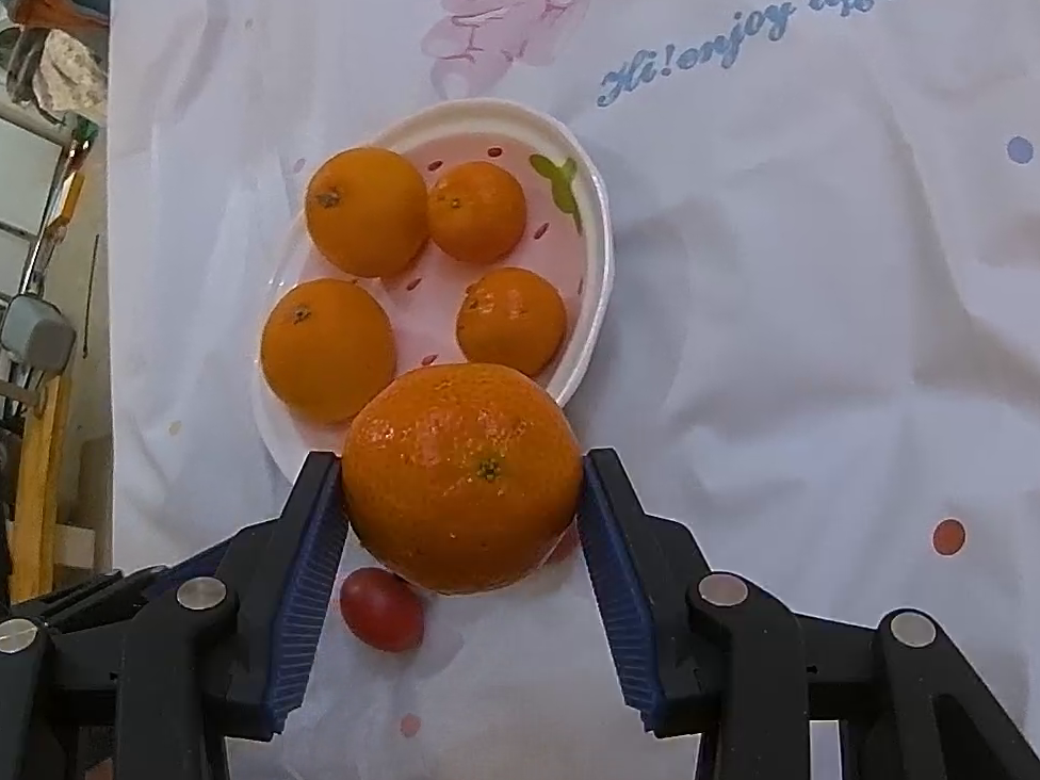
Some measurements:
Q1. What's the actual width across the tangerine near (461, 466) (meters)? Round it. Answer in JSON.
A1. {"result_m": 0.04}

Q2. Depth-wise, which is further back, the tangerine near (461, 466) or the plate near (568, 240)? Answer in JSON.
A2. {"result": "plate"}

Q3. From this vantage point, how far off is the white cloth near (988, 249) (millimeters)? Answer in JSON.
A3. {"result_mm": 163}

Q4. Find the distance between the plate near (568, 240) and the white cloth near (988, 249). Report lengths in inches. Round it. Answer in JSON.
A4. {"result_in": 7}

